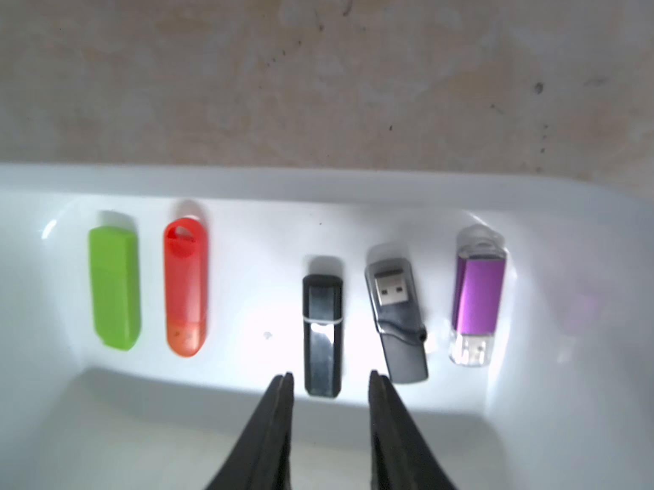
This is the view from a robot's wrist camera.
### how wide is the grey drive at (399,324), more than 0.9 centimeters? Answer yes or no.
yes

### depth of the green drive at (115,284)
13.4 centimeters

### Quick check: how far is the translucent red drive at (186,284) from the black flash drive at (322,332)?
6.5 centimeters

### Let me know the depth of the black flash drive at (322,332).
13.0 centimeters

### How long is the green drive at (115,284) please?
6.0 centimeters

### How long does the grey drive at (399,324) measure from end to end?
5.5 centimeters

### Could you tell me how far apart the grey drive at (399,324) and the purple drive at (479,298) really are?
3.4 centimeters

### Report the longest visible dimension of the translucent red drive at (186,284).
6.6 centimeters

